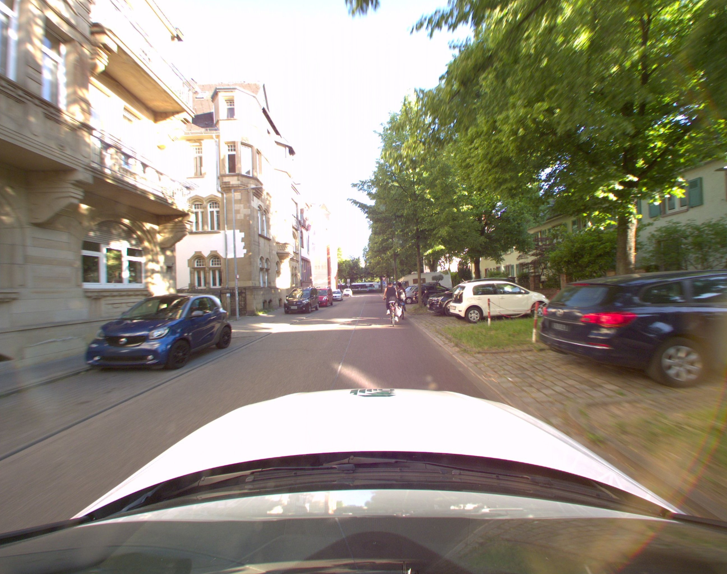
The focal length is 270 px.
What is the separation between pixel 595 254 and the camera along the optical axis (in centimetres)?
1392

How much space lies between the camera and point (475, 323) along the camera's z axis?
9525 mm

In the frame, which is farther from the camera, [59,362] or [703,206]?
[703,206]

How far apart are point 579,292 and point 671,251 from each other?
1172cm

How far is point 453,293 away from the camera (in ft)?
35.1

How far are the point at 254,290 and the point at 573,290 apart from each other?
54.9 feet

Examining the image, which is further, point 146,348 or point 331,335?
point 331,335

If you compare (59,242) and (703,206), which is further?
(703,206)

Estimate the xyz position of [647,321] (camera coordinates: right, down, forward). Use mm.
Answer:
(3826, 454, 3597)

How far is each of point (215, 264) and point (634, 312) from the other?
1940 centimetres

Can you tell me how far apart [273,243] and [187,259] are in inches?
235

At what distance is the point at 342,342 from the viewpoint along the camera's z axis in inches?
296

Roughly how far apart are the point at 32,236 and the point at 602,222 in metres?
16.2

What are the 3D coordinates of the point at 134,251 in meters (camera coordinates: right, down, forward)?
(-8.46, -1.29, 10.23)

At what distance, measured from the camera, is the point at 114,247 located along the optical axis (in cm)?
842

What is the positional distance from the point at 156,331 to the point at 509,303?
10472mm

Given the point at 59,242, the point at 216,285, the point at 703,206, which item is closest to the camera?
the point at 59,242

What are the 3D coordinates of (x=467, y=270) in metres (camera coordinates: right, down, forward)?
(14.37, -2.34, 37.47)

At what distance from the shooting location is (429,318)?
11919mm

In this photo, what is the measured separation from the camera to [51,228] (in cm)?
651

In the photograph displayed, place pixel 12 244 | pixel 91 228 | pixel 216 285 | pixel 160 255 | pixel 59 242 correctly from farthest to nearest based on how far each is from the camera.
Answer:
pixel 216 285 → pixel 160 255 → pixel 91 228 → pixel 59 242 → pixel 12 244

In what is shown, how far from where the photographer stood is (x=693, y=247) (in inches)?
444

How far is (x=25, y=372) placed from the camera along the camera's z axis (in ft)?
17.9
